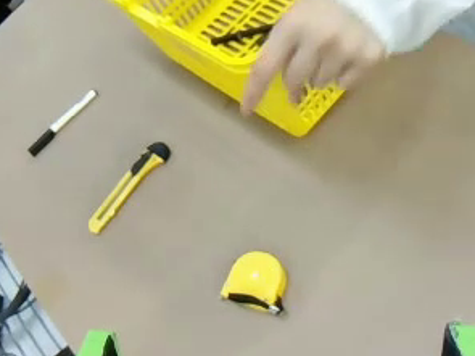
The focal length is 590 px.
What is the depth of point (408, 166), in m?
0.632
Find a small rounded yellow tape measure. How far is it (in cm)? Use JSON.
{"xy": [256, 279], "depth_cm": 58.7}
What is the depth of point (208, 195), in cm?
68.9
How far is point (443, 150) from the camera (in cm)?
62.9
